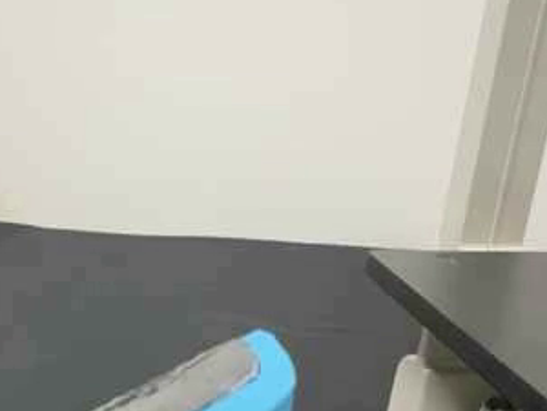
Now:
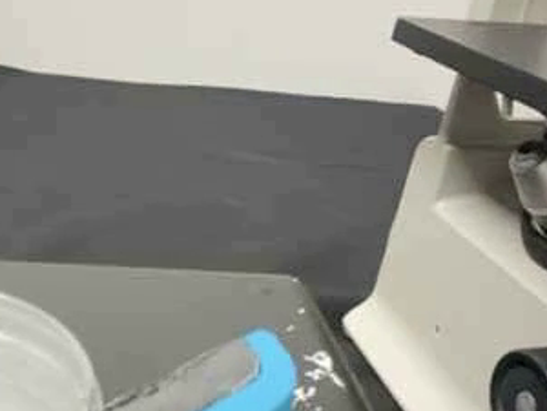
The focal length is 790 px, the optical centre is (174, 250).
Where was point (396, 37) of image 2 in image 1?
[367, 272]
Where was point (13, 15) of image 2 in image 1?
[23, 176]
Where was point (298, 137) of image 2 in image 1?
[297, 296]
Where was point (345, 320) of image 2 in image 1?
out of view
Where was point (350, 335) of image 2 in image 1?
out of view
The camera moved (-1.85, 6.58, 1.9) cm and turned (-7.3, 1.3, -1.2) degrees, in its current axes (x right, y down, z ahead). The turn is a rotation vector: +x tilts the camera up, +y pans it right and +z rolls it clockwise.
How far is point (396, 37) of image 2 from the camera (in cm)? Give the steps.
Match in image 1: (367, 272)
Lens distortion: small
Corrected for the turn = (367, 272) rotated by (7.3, -1.3, 1.2) degrees = (349, 175)
Disparity in y = 175 - 37 = 138 px
Pixels from centre = 175 - 250 = -75 px
Depth = (focal length * move down - pixels from centre * move ahead) / disparity = (790 * 6.58 - (-75) * 1.9) / 138 = (5198.2 - (-142.5)) / 138 = 5340.7 / 138 = 38.7 cm
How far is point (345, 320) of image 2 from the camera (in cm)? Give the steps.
Match in image 1: out of view, so can't triangulate
Estimated depth ~ 48.0 cm
